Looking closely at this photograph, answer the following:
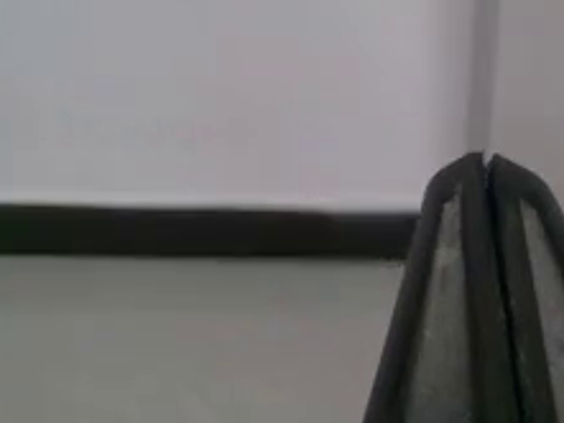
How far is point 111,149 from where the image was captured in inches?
31.61

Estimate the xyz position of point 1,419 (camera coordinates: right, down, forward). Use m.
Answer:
(-0.230, 0.174, 0.736)

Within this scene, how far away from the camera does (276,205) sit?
816 mm

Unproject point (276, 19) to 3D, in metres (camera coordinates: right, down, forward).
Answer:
(-0.002, -0.162, 0.711)

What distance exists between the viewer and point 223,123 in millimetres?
773

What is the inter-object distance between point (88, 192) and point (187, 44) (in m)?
0.189

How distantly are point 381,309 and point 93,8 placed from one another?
365 millimetres

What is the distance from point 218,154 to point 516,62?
0.394 metres

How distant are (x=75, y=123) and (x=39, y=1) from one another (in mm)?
114

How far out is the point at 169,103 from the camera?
768 millimetres

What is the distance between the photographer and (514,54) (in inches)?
17.54

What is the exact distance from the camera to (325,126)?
762mm

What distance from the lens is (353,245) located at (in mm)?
823

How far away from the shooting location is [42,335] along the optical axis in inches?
31.46

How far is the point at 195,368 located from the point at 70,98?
265 mm

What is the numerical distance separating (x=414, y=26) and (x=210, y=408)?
0.368 m

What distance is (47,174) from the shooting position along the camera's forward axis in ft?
2.713

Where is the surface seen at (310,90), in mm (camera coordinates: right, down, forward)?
(27, -108, 744)
